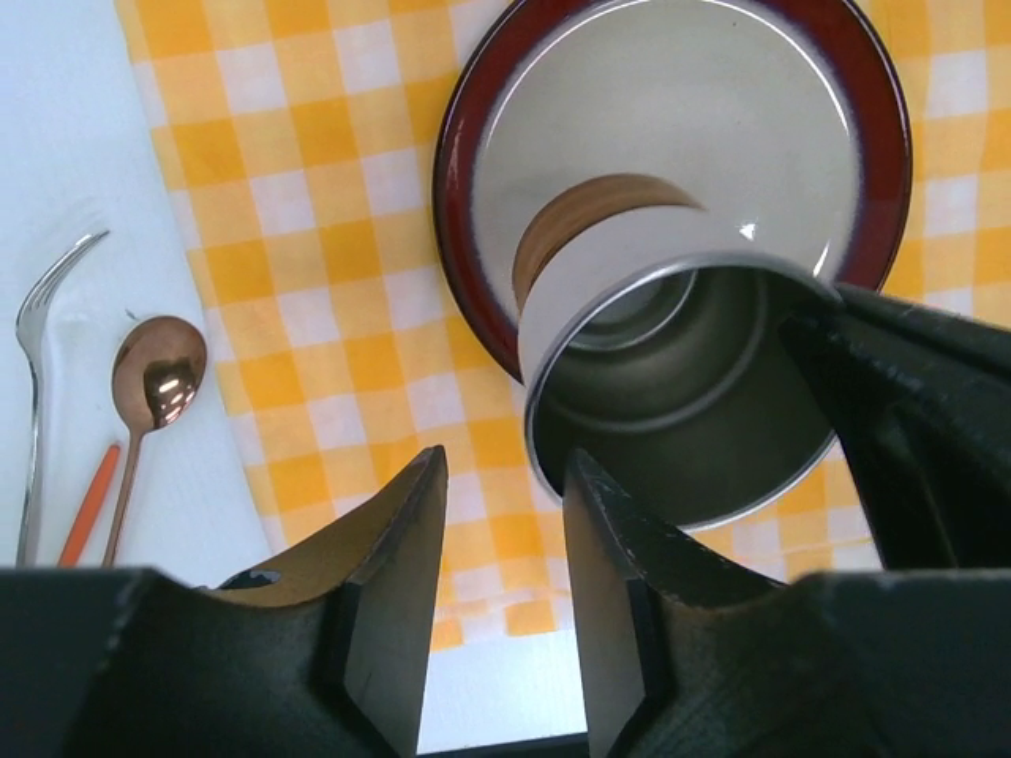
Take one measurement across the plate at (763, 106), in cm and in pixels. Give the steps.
True size ≈ 20.0 cm
Opposite edges: (435, 210), (901, 93)
Apparent size = sqrt((901 - 435)^2 + (210 - 93)^2) = 480 px
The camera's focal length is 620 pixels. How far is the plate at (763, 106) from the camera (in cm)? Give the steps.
Distance from the camera = focal length * true size / apparent size = 620 * 20.0 / 480 = 25.8 cm
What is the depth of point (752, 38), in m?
0.257
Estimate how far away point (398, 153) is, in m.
0.272
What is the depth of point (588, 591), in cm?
10.6
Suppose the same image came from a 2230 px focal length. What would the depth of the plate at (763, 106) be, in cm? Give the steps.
Distance from the camera = focal length * true size / apparent size = 2230 * 20.0 / 480 = 92.9 cm
